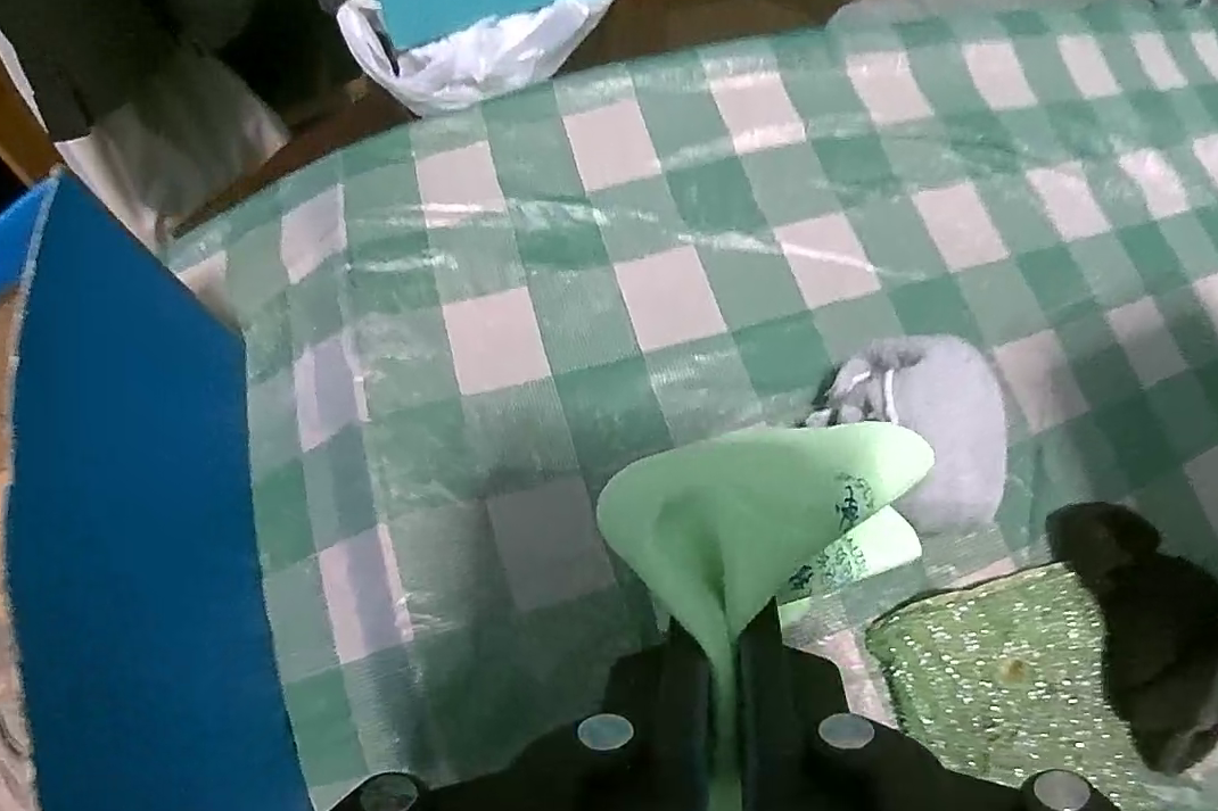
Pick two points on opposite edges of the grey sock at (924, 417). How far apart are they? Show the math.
Physical span ≈ 5.5 cm
Edge pixels: (859, 353), (1002, 494)
Span in the image = sqrt((1002 - 859)^2 + (494 - 353)^2) = 201 px
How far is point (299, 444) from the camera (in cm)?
19.8
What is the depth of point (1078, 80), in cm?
27.8
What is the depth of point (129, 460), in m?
0.132
